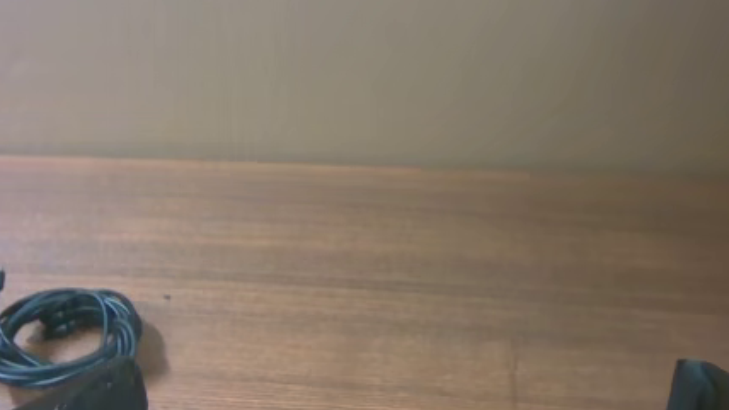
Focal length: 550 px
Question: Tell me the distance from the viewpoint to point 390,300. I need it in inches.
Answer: About 16.3 in.

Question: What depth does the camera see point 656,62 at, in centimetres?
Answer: About 54.9 cm.

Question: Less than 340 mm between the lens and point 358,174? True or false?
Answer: False.

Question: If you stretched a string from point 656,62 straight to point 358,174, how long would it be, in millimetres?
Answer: About 339 mm.

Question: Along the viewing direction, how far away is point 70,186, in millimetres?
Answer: About 602 mm.

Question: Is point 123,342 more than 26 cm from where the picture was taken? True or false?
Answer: True.

